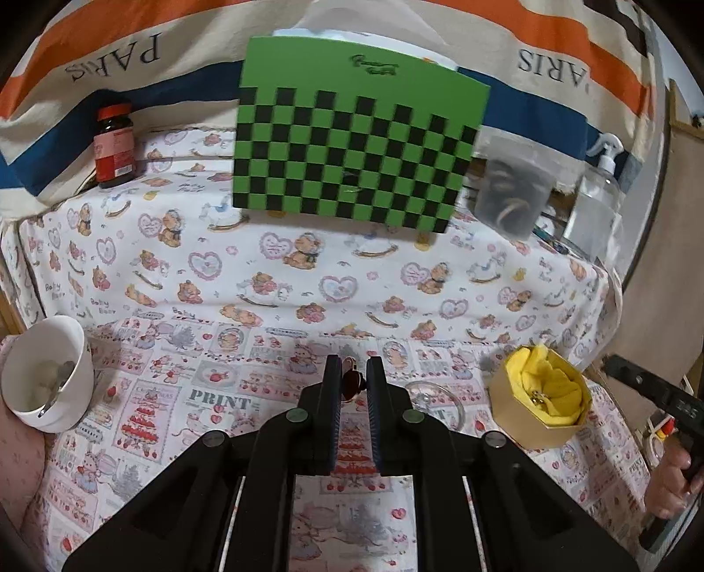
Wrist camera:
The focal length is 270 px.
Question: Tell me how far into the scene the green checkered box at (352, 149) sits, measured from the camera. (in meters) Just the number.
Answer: 0.166

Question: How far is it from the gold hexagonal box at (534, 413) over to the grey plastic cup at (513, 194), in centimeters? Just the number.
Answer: 22.7

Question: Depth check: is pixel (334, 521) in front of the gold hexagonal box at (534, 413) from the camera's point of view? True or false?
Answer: true

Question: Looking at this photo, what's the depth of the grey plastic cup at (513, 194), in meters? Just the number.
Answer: 0.238

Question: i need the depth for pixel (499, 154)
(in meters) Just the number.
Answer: 0.233

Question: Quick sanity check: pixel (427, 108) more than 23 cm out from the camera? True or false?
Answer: false

